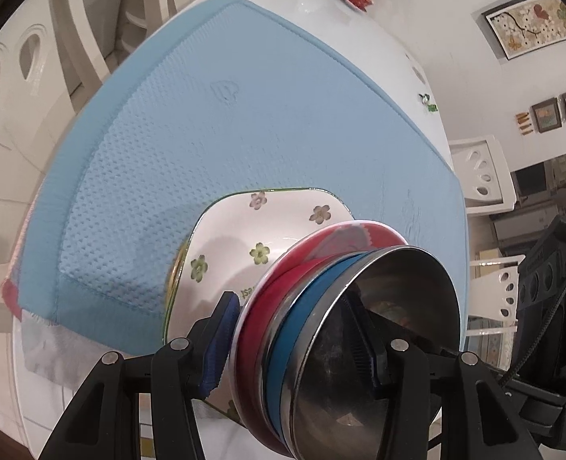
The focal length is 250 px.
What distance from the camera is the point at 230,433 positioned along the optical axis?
16.6 cm

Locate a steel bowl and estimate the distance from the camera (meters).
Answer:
(406, 295), 0.120 meters

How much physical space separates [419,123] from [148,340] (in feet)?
2.209

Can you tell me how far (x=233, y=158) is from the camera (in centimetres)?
21.6

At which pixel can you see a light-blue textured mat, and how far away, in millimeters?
(252, 127), 234 millimeters

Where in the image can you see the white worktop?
(325, 15)

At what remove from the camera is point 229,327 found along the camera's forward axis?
0.326 ft

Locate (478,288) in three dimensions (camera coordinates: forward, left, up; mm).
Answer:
(878, -934, -277)

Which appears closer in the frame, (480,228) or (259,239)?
(259,239)

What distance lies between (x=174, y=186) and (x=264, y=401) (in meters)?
0.165

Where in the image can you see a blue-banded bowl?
[289,351]

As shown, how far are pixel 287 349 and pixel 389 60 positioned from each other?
78.4cm

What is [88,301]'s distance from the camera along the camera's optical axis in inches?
5.08

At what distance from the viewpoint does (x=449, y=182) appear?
509 millimetres

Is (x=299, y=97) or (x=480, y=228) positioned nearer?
(x=299, y=97)

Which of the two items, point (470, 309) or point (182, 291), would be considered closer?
point (182, 291)

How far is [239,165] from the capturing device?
0.218 meters

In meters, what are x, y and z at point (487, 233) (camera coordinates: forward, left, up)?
(3.382, -3.760, -0.051)

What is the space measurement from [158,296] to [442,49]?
120.7 cm

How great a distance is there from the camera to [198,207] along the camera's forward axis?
0.624 feet

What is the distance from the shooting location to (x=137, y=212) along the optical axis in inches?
6.41
